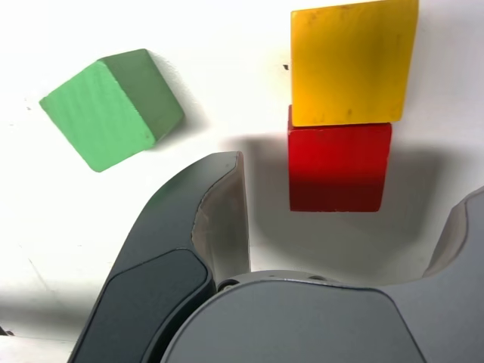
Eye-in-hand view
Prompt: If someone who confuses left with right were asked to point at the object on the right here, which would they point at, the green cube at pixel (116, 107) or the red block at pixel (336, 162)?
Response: the green cube

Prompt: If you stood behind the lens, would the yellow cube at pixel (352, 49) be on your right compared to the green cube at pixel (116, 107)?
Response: yes

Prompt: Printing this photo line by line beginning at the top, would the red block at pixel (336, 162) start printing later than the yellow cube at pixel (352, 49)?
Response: yes

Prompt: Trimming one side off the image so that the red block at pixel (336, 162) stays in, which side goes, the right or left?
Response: left

